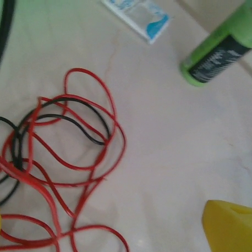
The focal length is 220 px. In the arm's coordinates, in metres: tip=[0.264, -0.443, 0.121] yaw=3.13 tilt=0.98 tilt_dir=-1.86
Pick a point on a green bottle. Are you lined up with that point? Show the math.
Green bottle: at (220, 52)
Spot straight below the gripper: (55, 226)
Offset right in the picture ≈ 0.176 m
Offset up in the picture ≈ 0.196 m
Picture right, in the arm's axes = (cos(yaw), sin(yaw)) = (cos(3.13), sin(3.13)) = (-1.000, 0.012)
Picture up, in the arm's axes = (-sin(yaw), cos(yaw)) = (-0.012, -1.000)
Move = offset right × picture right + offset up × picture up = 0.176 × (-1.000, 0.012) + 0.196 × (-0.012, -1.000) = (-0.178, -0.194) m
New position = tip + move = (0.264, -0.443) + (-0.178, -0.194) = (0.086, -0.637) m
Length of the move = √((-0.178)² + (-0.194)²) = 0.263 m
Lined up (within 0.02 m)? 0.263 ≥ 0.02, so no
